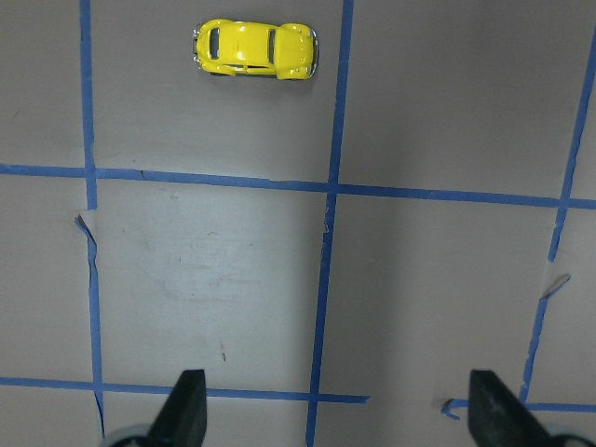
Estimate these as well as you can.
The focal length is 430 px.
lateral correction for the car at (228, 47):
Left.
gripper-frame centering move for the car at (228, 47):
77 millimetres to the left, 187 millimetres up.
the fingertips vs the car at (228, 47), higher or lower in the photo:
Lower.
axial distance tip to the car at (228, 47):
239 millimetres.
